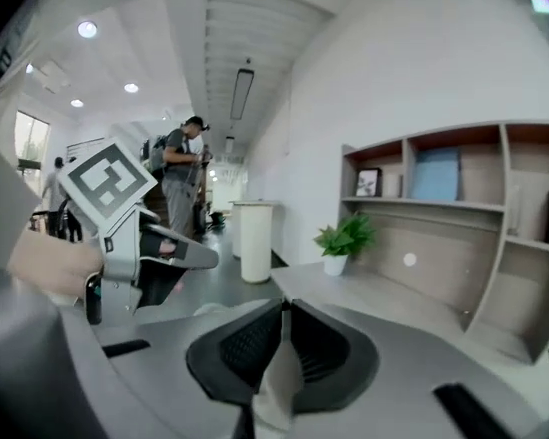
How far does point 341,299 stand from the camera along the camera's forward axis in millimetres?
430

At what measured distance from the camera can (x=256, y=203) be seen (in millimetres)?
1240

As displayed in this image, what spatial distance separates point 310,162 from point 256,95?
205.0cm

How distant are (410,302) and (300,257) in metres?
1.036

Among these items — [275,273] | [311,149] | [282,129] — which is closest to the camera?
[275,273]

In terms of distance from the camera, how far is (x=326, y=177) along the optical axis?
999 mm

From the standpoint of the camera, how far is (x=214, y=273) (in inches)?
61.61

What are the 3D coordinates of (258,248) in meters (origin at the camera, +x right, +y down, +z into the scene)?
(-0.145, 0.260, 1.333)

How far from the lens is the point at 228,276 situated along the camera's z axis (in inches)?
59.73

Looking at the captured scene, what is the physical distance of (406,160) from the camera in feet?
1.211

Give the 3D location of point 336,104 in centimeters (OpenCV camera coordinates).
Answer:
(40.6, -79.0, 83.4)

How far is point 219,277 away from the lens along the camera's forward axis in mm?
1487

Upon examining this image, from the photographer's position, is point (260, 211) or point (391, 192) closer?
point (391, 192)

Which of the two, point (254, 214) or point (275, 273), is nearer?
point (275, 273)

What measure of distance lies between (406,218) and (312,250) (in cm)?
77.7

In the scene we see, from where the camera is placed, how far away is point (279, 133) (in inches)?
73.66

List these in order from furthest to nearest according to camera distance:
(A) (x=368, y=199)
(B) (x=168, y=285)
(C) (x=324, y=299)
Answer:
(A) (x=368, y=199), (C) (x=324, y=299), (B) (x=168, y=285)

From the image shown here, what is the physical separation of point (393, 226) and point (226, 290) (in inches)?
52.61

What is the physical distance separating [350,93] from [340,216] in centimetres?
77.9

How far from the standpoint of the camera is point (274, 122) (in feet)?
6.862

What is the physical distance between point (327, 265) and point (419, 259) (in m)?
0.379

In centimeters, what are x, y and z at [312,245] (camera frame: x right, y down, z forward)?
(30.6, 21.0, 117.3)

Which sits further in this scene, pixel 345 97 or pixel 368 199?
pixel 345 97
